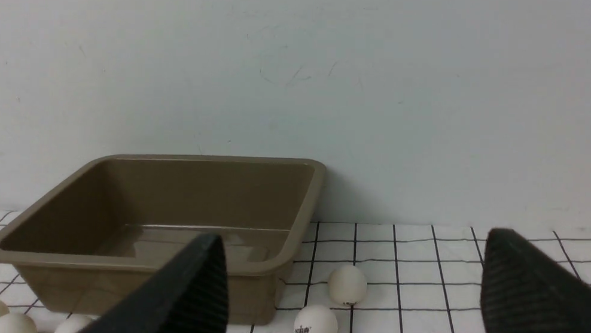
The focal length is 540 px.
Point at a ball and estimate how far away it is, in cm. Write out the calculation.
Pixel: (346, 284)
Edges: (347, 265), (347, 305)
Apparent size = 305 − 265 = 40 px
Actual size ≈ 3.9 cm
Depth = focal length × actual size / apparent size = 540 × 3.9 / 40 = 52.6 cm
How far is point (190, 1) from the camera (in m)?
0.612
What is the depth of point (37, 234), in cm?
57.5
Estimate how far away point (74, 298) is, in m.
0.532
